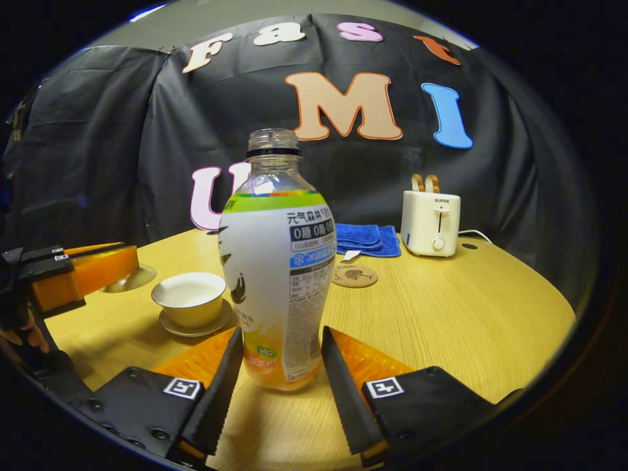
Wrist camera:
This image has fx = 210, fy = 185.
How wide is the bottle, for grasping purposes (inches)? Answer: around 2.2 in
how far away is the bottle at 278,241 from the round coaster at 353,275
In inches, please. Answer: around 12.4 in
